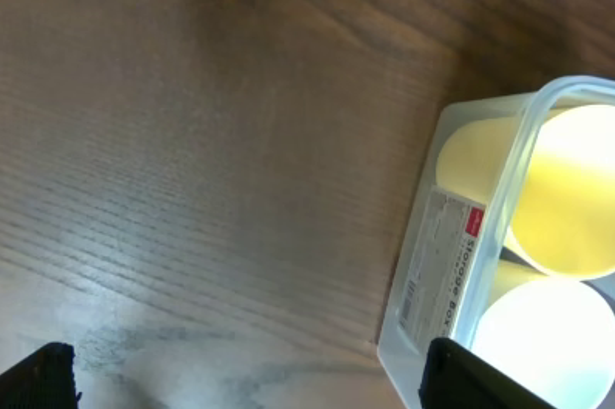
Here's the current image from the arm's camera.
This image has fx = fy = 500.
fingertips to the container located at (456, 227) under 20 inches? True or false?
True.
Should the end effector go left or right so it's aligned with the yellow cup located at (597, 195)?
Right.
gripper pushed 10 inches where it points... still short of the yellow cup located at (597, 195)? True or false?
False.
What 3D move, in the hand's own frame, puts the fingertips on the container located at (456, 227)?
4.0 inches right, 1.8 inches down, 5.2 inches forward.
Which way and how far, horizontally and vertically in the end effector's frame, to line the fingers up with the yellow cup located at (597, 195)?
6.7 inches right, 1.3 inches down.
